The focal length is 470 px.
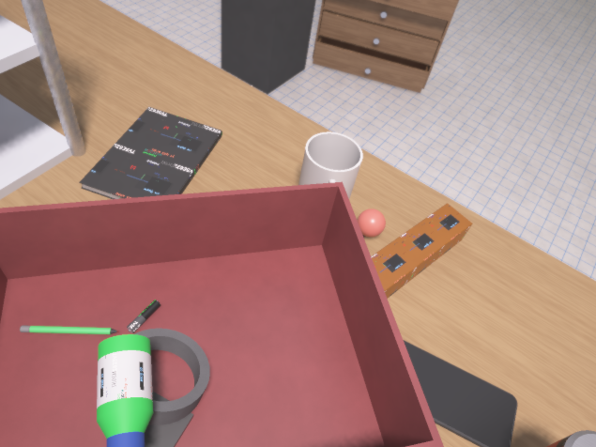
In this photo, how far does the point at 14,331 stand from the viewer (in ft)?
1.693

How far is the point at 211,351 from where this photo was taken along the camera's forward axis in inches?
20.88

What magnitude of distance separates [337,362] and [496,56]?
7.797 feet

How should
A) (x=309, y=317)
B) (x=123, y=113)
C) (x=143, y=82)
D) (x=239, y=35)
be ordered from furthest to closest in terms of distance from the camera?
(x=239, y=35), (x=143, y=82), (x=123, y=113), (x=309, y=317)

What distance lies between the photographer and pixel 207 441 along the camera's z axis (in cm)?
47.1

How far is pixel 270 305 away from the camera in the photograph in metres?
0.577

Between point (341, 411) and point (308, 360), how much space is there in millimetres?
66

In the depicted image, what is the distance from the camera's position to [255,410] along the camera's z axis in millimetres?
496

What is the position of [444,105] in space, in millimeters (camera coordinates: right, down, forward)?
(655, -527, 2108)

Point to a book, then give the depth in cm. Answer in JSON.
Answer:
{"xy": [153, 157], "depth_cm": 69.8}

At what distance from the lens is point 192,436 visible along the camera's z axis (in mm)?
473

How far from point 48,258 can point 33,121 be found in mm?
278

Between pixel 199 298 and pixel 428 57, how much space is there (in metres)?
1.815

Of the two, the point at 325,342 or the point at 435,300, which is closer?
the point at 325,342

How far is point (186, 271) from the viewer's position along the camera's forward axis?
0.591 m

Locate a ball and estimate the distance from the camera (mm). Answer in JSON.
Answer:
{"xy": [372, 223], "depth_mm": 641}

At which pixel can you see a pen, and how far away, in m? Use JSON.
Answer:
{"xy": [68, 330], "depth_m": 0.517}

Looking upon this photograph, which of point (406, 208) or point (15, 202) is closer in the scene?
point (15, 202)

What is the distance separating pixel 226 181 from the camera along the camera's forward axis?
0.702 metres

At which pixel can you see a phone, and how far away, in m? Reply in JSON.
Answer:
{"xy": [465, 401], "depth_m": 0.527}

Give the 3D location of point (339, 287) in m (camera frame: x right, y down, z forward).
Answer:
(0.052, 0.080, 0.589)
